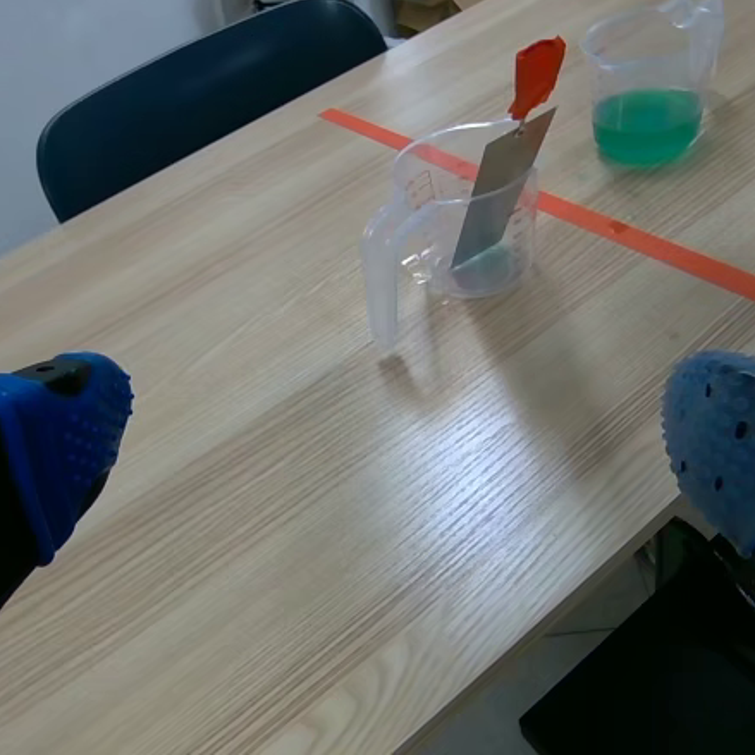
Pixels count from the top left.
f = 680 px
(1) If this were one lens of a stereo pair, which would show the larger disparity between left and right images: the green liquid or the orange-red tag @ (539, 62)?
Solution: The orange-red tag.
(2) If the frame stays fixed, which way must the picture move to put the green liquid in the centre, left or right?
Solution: Left.
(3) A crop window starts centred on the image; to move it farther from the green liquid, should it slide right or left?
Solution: Left.
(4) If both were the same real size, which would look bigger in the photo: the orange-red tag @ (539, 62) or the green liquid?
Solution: The orange-red tag.
